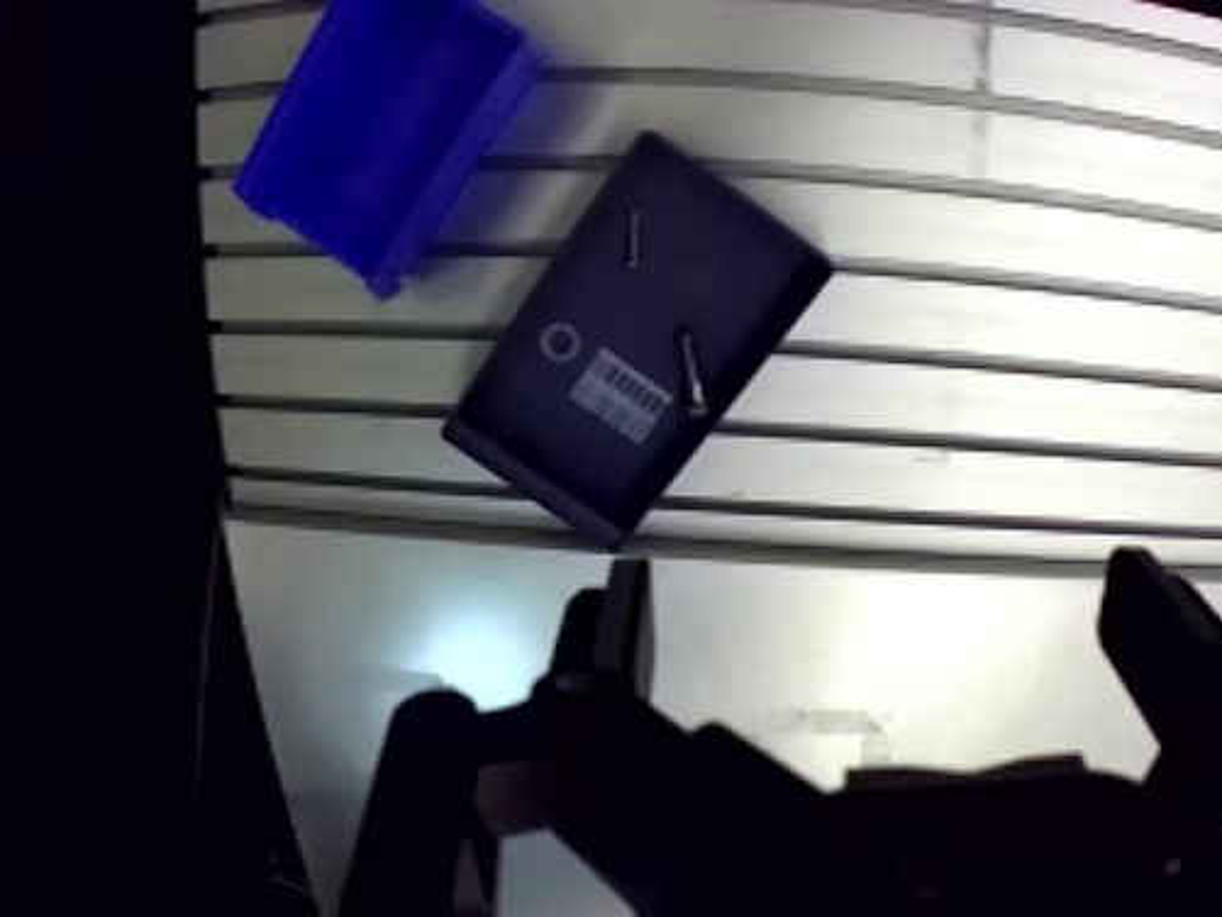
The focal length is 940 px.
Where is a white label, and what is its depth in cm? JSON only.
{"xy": [625, 391], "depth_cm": 53.5}
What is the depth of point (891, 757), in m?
0.618
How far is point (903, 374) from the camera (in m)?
0.532
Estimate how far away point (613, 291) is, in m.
0.516
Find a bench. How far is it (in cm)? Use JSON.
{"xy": [1106, 367], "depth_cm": 52.4}
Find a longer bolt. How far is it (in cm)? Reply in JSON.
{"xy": [691, 369], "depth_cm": 52.0}
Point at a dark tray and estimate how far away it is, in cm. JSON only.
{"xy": [725, 264], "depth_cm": 50.8}
